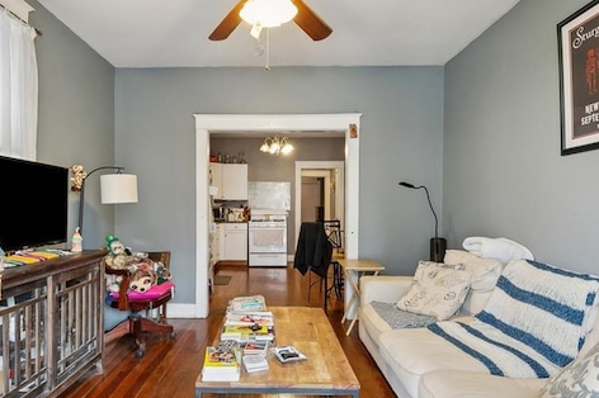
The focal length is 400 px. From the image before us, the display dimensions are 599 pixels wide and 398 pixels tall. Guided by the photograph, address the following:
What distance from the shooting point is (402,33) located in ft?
11.7

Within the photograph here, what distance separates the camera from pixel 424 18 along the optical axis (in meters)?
3.29

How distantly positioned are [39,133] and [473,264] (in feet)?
10.7

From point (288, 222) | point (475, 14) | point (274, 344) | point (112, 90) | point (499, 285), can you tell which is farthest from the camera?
point (288, 222)

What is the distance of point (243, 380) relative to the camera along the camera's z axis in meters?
1.60

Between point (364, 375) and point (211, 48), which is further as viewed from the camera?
point (211, 48)

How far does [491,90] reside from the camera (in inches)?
136

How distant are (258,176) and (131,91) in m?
4.27

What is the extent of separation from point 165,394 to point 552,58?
10.7 feet

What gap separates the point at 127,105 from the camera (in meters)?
4.17

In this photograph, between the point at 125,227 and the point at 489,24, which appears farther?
the point at 125,227

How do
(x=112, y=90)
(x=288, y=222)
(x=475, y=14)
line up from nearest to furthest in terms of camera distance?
1. (x=475, y=14)
2. (x=112, y=90)
3. (x=288, y=222)

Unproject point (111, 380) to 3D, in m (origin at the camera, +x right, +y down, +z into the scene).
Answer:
(-1.32, 1.27, 2.58)

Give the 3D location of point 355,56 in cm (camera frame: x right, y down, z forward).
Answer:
(53, -138, 403)

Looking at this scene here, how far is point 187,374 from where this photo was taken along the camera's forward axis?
2739 mm

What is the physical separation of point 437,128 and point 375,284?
1.99 meters

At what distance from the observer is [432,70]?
4388mm

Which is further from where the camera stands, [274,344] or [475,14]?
[475,14]

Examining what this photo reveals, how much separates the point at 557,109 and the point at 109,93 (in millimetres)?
3847

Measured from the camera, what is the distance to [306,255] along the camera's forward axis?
492 cm

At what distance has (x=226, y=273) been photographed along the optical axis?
23.1ft

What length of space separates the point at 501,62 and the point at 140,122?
11.2ft

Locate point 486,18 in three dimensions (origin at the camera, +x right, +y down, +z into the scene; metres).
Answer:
(1.44, -1.40, 3.35)
